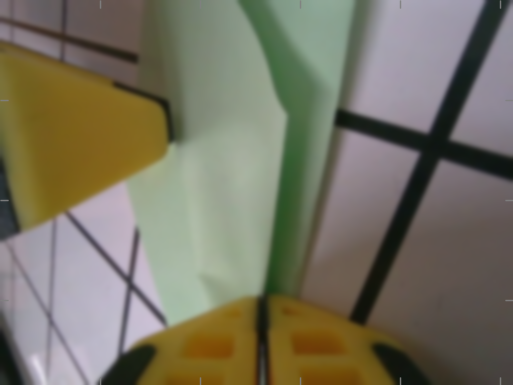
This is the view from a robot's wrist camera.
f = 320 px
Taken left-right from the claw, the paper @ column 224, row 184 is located 1.2 centimeters to the left.
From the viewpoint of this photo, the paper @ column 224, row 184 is 9.6 centimeters away.
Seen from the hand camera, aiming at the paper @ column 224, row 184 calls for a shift up.
